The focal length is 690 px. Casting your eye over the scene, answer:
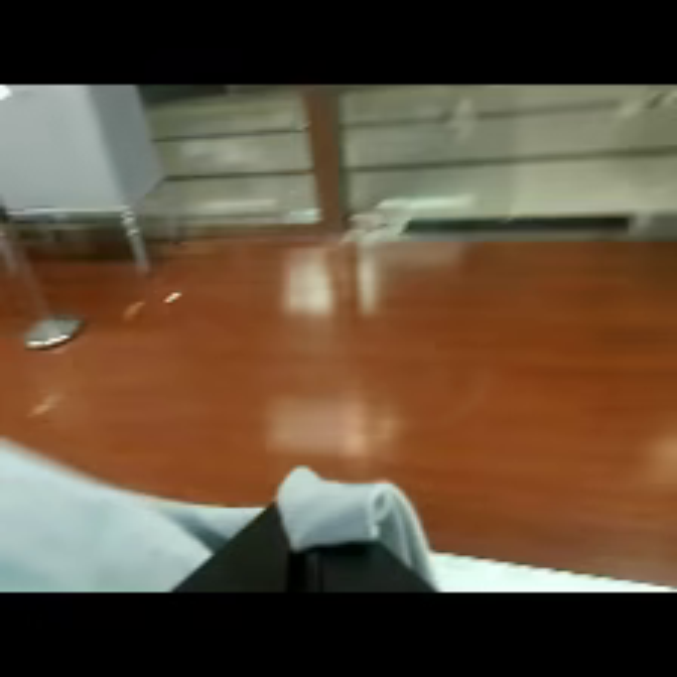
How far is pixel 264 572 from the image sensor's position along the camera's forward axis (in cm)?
14.1

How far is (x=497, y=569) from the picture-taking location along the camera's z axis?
845mm
